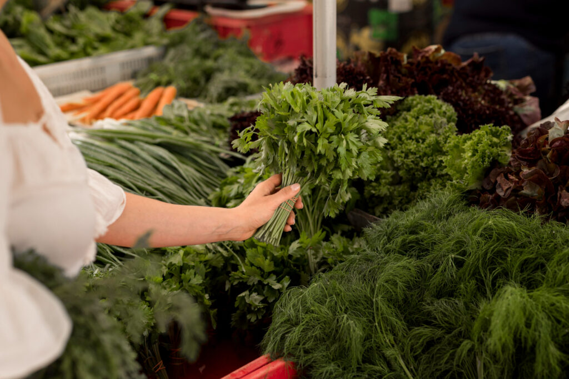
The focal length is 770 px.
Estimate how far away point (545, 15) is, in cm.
222.6
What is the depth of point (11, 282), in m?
0.901
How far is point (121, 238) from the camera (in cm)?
109.9
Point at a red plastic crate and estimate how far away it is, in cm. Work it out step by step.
Pixel: (271, 33)
Opposite edges: (208, 21), (311, 38)
Size in the image = sqrt((311 - 208)^2 + (38 - 21)^2) = 104 px
True size ≈ 32.1 cm
Distance from the camera = focal length * true size / size in the image = 770 * 32.1 / 104 = 237.7 cm
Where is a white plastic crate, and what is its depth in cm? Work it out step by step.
Pixel: (96, 70)
Opposite edges: (43, 81), (163, 55)
Size in the image = sqrt((163 - 43)^2 + (81 - 55)^2) = 123 px
True size ≈ 34.2 cm
Distance from the camera = focal length * true size / size in the image = 770 * 34.2 / 123 = 214.1 cm
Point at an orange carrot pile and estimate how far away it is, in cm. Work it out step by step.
Pixel: (121, 103)
Opposite edges: (61, 109), (174, 96)
Size in the image = sqrt((174 - 61)^2 + (109 - 96)^2) = 114 px
True size ≈ 29.2 cm
Distance from the camera = focal length * true size / size in the image = 770 * 29.2 / 114 = 197.2 cm
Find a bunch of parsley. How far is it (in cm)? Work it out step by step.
Pixel: (316, 143)
Opposite edges: (255, 235), (377, 89)
Size in the image = sqrt((377 - 255)^2 + (235 - 89)^2) = 190 px
True size ≈ 29.4 cm
Distance from the camera = focal length * true size / size in the image = 770 * 29.4 / 190 = 119.1 cm
